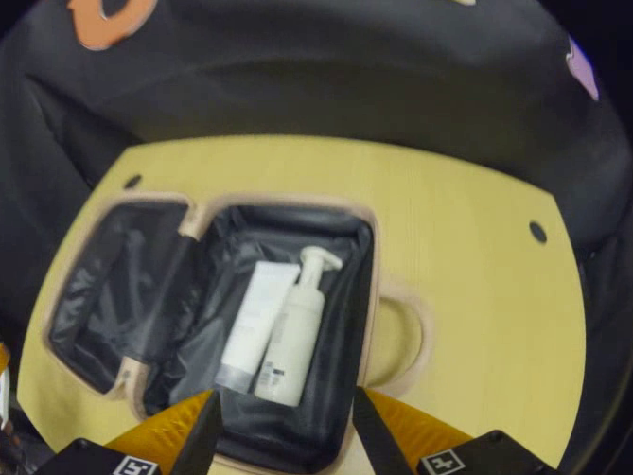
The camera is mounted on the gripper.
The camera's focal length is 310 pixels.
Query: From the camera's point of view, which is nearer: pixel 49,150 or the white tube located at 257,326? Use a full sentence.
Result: In the comparison between pixel 49,150 and the white tube located at 257,326, the closer to the camera is the white tube located at 257,326.
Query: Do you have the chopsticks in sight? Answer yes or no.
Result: No.
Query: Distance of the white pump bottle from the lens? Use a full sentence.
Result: Relative to the camera, the white pump bottle sits at a depth of 0.326 m.
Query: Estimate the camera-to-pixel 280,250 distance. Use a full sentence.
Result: Along the camera's viewing axis, pixel 280,250 is 0.413 m out.
